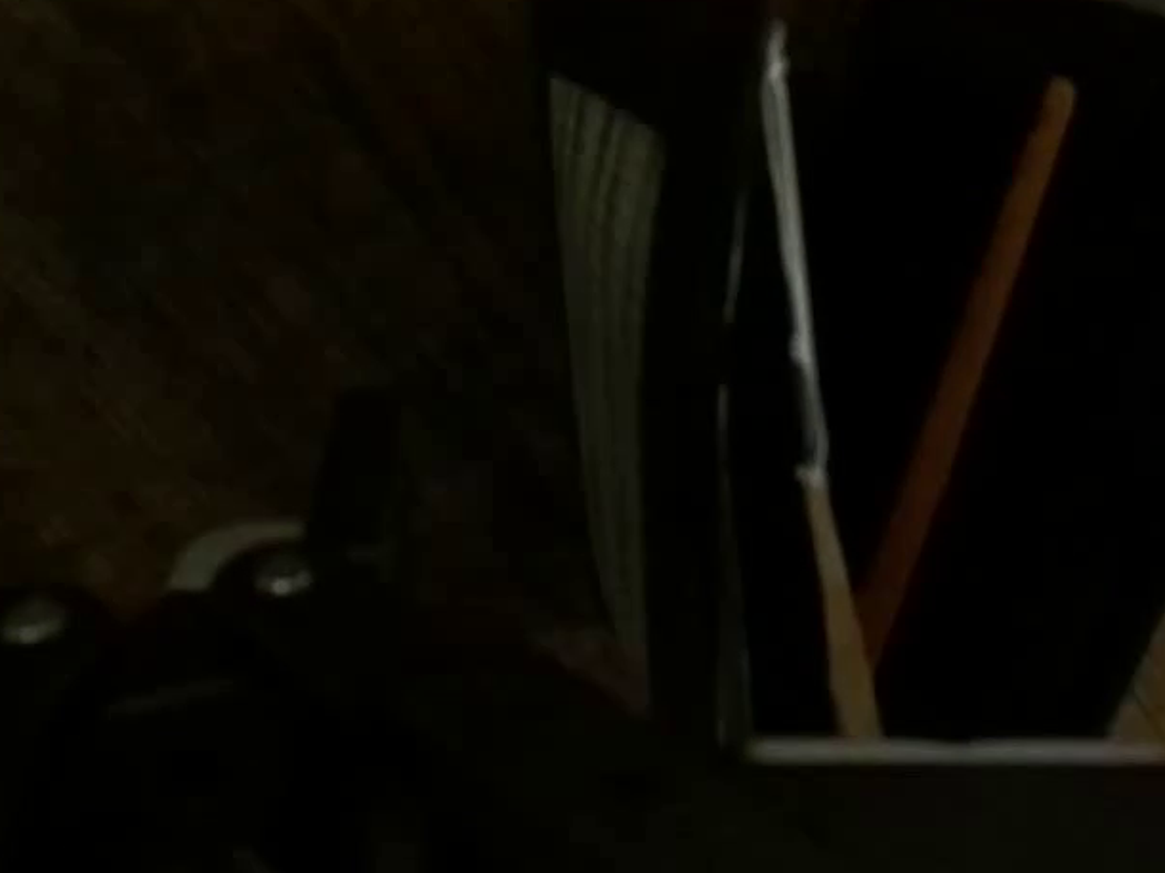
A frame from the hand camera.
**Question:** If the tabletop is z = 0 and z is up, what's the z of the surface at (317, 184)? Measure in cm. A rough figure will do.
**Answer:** Around 0 centimetres.

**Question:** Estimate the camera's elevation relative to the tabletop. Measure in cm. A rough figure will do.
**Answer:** Around 21 centimetres.

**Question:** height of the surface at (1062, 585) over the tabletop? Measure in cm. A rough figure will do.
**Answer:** Around 7 centimetres.

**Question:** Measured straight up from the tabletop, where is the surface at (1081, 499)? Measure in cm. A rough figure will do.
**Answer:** Around 7 centimetres.

